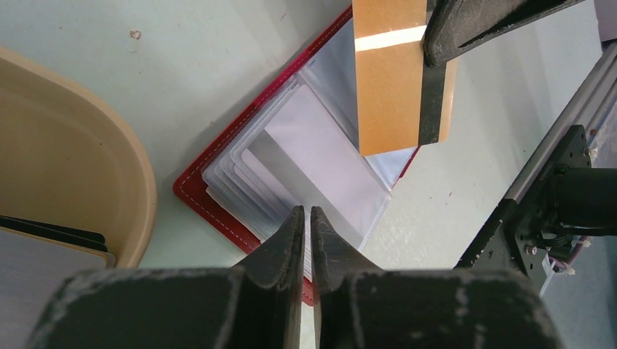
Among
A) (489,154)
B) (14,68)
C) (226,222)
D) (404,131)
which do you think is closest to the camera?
(14,68)

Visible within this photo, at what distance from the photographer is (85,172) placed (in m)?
0.118

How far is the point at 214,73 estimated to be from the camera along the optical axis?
14.8 centimetres

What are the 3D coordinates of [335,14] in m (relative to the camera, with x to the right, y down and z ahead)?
(0.015, -0.095, 0.184)

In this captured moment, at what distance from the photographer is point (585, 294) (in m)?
0.421

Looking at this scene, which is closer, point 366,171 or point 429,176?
point 366,171

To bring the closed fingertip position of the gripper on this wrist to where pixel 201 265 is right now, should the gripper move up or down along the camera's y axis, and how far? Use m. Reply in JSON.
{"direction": "down", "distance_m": 0.025}

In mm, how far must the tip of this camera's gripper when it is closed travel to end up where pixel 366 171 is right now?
51

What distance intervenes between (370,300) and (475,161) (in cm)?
27.7

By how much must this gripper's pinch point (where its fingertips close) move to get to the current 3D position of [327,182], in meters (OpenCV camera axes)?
(0.011, -0.014, 0.014)

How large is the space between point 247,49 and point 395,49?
0.238ft

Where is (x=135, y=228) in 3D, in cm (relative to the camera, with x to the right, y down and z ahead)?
(-5.6, 1.7, 10.1)

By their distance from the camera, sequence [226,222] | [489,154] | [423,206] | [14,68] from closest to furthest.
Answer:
[14,68] → [226,222] → [423,206] → [489,154]

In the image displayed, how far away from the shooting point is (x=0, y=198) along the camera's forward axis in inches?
4.18

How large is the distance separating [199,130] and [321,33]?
8.9 cm

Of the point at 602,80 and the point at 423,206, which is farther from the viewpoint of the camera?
the point at 602,80

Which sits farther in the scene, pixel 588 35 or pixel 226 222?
pixel 588 35

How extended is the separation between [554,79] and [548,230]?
17.1 cm

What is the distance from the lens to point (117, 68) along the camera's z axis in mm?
127

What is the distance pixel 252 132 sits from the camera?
141 millimetres

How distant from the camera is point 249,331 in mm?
42

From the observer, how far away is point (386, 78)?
6.16 inches

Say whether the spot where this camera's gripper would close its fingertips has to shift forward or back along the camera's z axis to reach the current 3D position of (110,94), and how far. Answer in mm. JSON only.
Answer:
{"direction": "back", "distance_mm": 24}

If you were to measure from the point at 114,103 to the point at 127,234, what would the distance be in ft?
0.180

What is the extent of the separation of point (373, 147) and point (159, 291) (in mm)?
155

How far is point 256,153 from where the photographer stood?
5.55 inches

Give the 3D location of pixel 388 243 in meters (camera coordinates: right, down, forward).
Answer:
(0.054, 0.047, 0.216)
